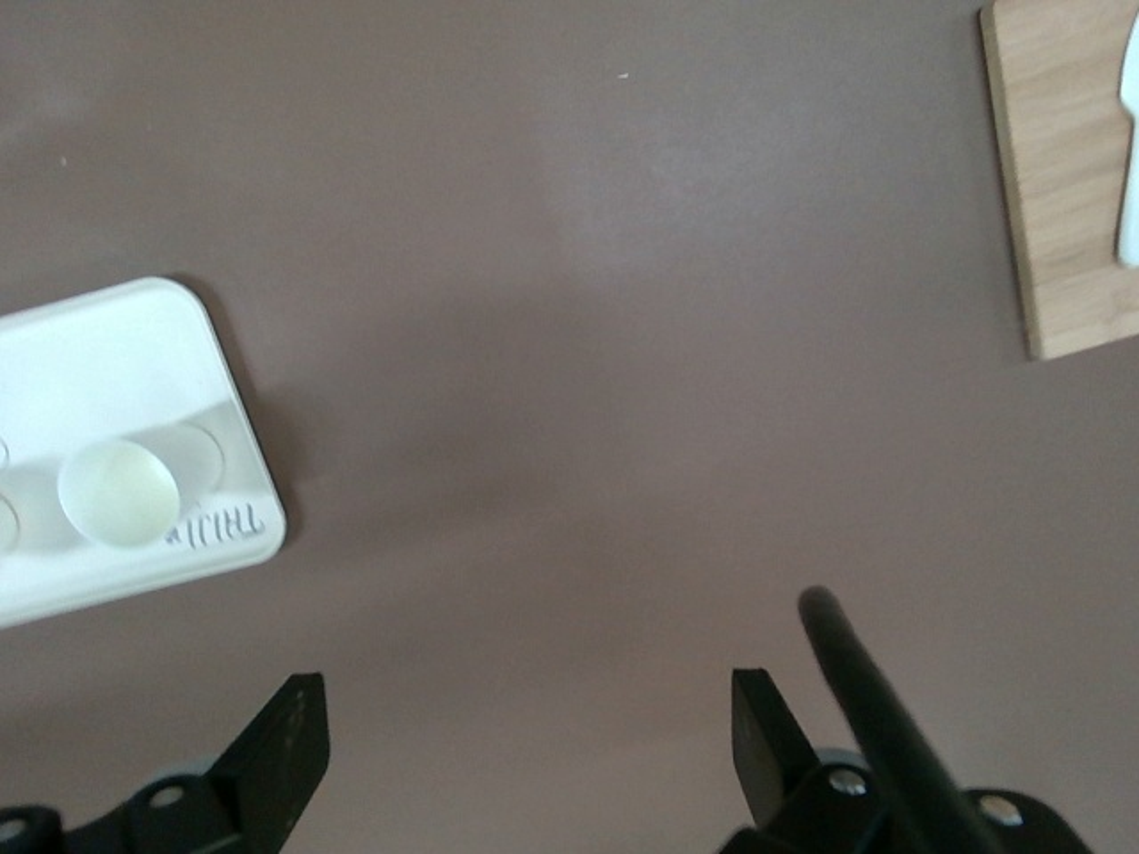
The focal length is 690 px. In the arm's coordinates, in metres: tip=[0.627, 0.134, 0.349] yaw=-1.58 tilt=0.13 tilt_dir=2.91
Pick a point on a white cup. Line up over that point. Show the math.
White cup: at (125, 488)
Where the gripper would land: (567, 393)
Offset right in the image: about -0.305 m
Offset up in the image: about -0.053 m
Image right, in the arm's axes = (cos(yaw), sin(yaw)) = (cos(-1.58), sin(-1.58)) = (-0.009, -1.000)
Image up, in the arm's axes = (-sin(yaw), cos(yaw)) = (1.000, -0.009)
Move = offset right * image right + offset up * image up = -0.305 * (-0.009, -1.000) + (-0.053) * (1.000, -0.009) = (-0.050, 0.305) m
Target = tip + move = (0.627, 0.134) + (-0.050, 0.305) = (0.577, 0.439) m
Length of the move = sqrt((-0.050)^2 + 0.305^2) = 0.309 m
Lined up to begin with (within 0.02 m)? 0.309 >= 0.02, so no
